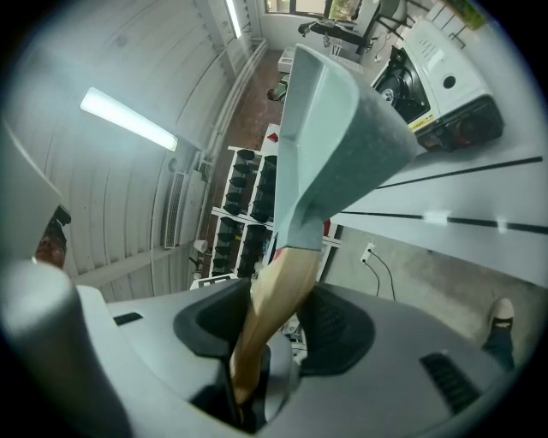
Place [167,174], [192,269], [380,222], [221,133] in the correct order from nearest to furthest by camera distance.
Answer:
[380,222]
[167,174]
[221,133]
[192,269]

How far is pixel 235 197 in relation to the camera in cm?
178.6

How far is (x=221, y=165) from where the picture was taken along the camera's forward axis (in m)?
2.40

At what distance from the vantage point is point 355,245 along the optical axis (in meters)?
1.40

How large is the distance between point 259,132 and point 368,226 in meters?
2.75

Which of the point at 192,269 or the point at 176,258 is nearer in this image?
the point at 176,258

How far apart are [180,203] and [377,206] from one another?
2337mm

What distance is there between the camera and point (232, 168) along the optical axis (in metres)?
1.75

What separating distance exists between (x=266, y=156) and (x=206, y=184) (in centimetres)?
134.6

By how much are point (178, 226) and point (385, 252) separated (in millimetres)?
2790

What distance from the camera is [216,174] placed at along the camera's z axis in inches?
94.86

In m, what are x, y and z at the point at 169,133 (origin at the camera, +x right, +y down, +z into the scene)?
(-1.219, -0.973, 1.087)

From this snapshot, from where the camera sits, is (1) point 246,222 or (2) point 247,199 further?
(2) point 247,199

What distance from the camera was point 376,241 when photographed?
1.07 m

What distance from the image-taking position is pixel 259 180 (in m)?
1.77

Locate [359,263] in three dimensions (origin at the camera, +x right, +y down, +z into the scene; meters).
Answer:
(0.930, 0.507, 1.230)

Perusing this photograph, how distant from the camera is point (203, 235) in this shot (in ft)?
8.13

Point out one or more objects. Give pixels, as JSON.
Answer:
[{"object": "handle", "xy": [274, 300]}, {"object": "pan", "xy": [334, 129]}]
